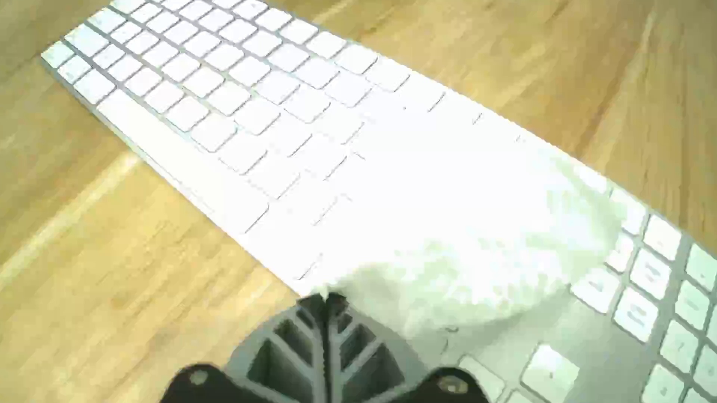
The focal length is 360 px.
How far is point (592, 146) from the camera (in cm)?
15.8
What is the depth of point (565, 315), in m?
0.115
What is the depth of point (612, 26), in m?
0.207
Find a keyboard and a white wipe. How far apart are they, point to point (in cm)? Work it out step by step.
Keyboard: at (635, 385), depth: about 10.2 cm
White wipe: at (479, 228), depth: about 13.0 cm
Gap across the image: about 7.1 cm
Depth gap = 13.0 - 10.2 = 2.8 cm
Straight-line distance = sqrt(gap across the image^2 + depth gap^2) = sqrt(7.1^2 + 2.8^2) = 7.6 cm
